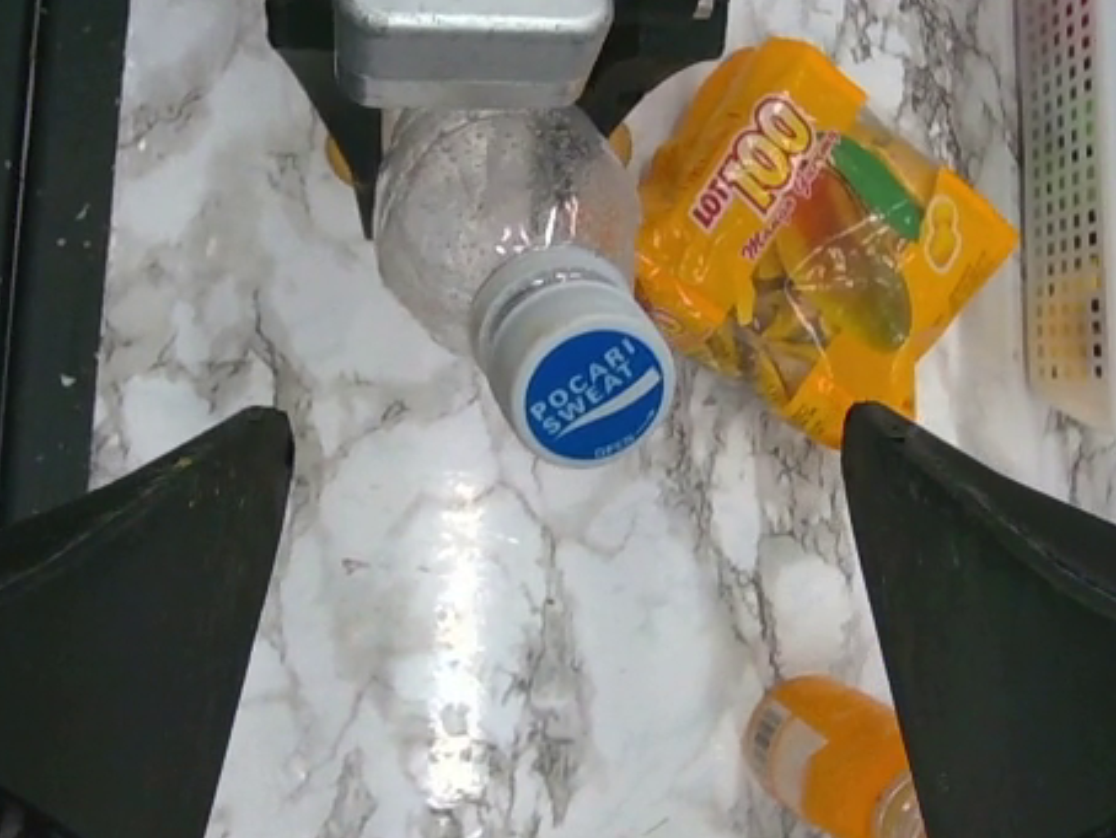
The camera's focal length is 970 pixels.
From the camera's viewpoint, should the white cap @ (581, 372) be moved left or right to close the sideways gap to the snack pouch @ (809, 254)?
right
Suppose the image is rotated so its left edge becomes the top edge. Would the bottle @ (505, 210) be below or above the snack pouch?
above
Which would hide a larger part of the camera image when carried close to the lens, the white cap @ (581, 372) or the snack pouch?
the snack pouch
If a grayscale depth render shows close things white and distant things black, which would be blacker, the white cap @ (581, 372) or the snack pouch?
the snack pouch
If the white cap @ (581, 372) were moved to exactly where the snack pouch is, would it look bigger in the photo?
no
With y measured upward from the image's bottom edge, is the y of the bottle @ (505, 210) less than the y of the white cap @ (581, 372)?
no
